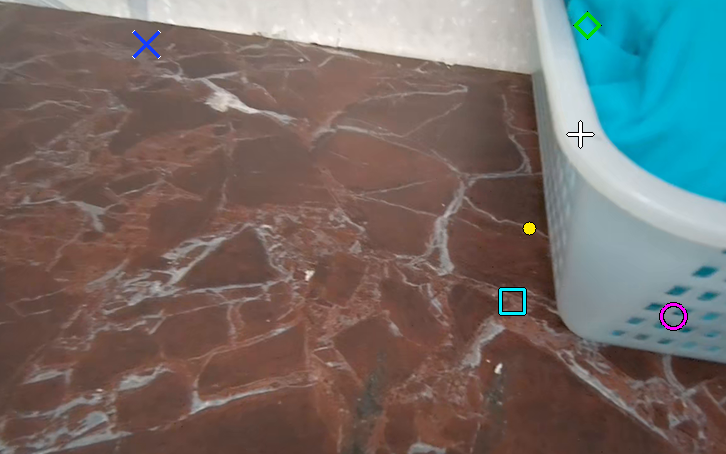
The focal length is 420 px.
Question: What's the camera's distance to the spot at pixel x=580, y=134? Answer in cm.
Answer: 11.4

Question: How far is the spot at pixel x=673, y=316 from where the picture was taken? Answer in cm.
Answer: 14.7

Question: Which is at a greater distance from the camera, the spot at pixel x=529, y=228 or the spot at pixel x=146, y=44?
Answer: spot at pixel x=146, y=44

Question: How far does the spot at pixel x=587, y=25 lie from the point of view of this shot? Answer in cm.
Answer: 15.6

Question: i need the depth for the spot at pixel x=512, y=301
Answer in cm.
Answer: 20.6

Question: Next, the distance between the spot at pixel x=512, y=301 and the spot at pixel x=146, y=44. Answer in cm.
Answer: 34.6

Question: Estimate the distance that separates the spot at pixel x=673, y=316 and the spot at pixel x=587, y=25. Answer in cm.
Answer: 10.8

